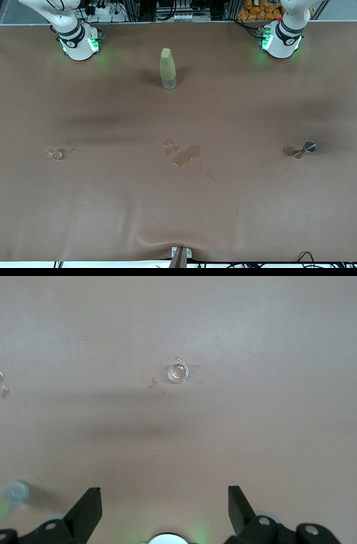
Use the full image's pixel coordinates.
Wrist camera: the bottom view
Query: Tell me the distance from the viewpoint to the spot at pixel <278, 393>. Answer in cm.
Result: 60 centimeters.
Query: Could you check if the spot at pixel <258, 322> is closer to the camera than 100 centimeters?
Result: Yes.
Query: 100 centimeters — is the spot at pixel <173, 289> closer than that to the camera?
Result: Yes.
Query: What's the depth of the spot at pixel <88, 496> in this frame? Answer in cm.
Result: 13 centimeters.
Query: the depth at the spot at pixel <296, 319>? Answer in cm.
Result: 55 centimeters.
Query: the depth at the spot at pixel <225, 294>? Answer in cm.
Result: 54 centimeters.
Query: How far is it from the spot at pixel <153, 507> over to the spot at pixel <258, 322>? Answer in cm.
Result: 62 centimeters.
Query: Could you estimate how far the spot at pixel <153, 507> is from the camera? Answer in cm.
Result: 69 centimeters.
